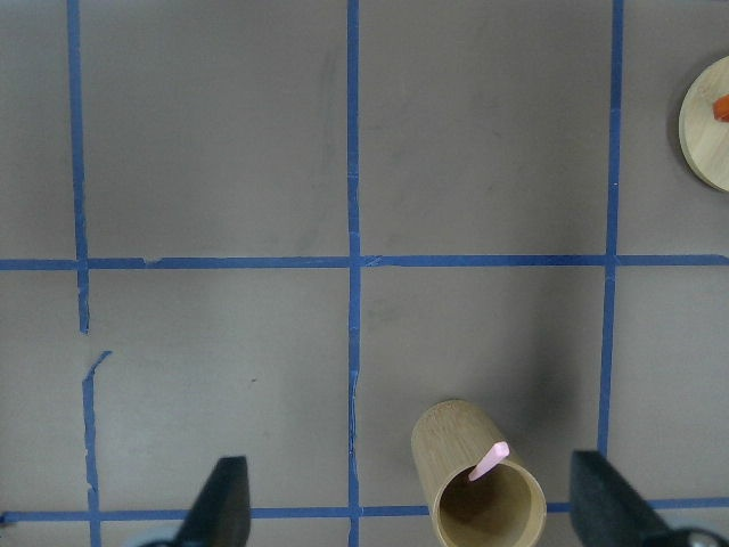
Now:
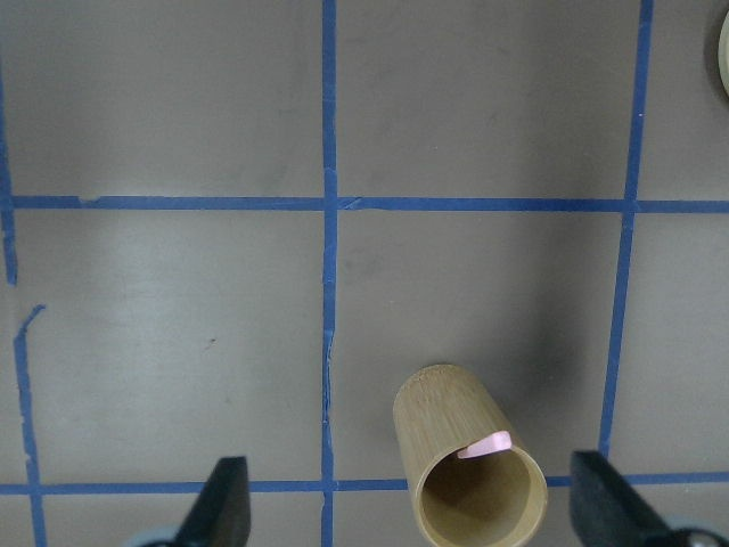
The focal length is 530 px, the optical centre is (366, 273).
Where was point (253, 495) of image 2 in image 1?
[287, 519]
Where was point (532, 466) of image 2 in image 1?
[532, 483]
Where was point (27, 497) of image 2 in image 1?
[87, 523]
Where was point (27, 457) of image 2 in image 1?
[89, 486]
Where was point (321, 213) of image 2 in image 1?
[347, 270]
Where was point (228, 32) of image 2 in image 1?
[270, 123]
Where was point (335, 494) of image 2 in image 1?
[361, 519]
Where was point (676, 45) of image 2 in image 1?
[642, 125]
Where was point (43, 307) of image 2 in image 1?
[109, 352]
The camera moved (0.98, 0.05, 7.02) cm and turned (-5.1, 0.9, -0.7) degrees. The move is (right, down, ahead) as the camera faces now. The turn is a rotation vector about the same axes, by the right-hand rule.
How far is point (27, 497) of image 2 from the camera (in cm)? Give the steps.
In image 1: (87, 523)
Lens distortion: small
With the camera's turn undone = (87, 523) rotated by (5.1, -0.9, 0.7) degrees = (84, 466)
Disparity in x = 84 − 27 = 57 px
Pixels from centre = 84 − 366 = -282 px
Depth = (focal length × move right − pixels from centre × move ahead) / disparity = (530 × 0.98 − (-282) × 7.02) / 57 = (519.4 − (-1979.64)) / 57 = 2499.04 / 57 = 43.8 cm
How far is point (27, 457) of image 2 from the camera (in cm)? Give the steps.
In image 1: (89, 486)
Lens distortion: small
With the camera's turn undone = (89, 486) rotated by (5.1, -0.9, 0.7) degrees = (85, 431)
Disparity in x = 85 − 27 = 58 px
Pixels from centre = 85 − 366 = -281 px
Depth = (focal length × move right − pixels from centre × move ahead) / disparity = (530 × 0.98 − (-281) × 7.02) / 58 = (519.4 − (-1972.62)) / 58 = 2492.02 / 58 = 43.0 cm
